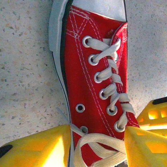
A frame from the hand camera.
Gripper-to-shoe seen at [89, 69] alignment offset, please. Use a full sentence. The planar move that aligns the end effector with the shoe seen at [89, 69] is 0.7 centimeters to the left and 3.1 centimeters up.
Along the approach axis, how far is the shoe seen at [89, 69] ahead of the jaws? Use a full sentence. In the gripper's forward direction, the gap from the tips to the shoe seen at [89, 69] measures 4.1 centimeters.
